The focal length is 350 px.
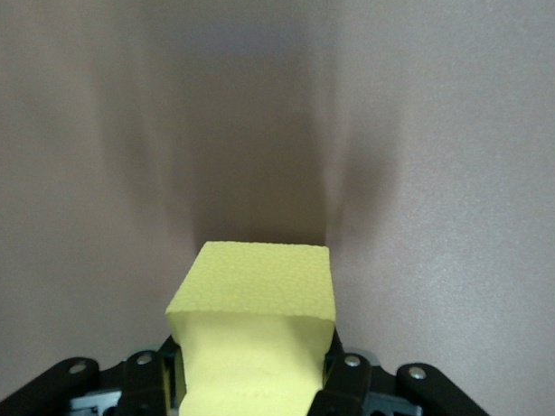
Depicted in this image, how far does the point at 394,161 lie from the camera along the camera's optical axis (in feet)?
0.509

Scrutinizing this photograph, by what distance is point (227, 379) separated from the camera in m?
0.125

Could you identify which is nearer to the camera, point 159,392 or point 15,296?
point 159,392

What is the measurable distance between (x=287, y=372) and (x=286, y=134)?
0.329ft

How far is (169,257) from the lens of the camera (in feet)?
0.653

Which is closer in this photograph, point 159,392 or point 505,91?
point 159,392

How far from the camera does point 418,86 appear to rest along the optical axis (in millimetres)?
144

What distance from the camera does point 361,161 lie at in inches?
6.25

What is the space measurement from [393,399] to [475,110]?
0.114 meters

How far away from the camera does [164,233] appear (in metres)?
0.195

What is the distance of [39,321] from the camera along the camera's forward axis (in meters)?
0.240

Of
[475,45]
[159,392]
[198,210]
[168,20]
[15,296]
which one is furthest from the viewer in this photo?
[15,296]

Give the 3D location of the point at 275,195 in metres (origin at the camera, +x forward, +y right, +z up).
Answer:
(0.173, -0.001, 0.006)

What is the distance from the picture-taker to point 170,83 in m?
0.168

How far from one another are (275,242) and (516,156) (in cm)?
11.4

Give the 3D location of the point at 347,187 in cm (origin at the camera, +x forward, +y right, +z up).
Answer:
(16.3, 3.3, 1.0)

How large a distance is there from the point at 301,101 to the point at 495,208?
9.8 centimetres

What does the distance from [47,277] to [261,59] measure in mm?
193

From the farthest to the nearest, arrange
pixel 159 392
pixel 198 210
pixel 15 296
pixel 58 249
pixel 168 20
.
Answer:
pixel 15 296, pixel 58 249, pixel 198 210, pixel 168 20, pixel 159 392

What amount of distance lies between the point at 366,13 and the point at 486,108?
0.062 meters

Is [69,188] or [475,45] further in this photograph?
[69,188]

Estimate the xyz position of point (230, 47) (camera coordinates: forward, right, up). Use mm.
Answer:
(157, -21, 72)

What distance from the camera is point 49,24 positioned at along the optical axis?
17.4 centimetres
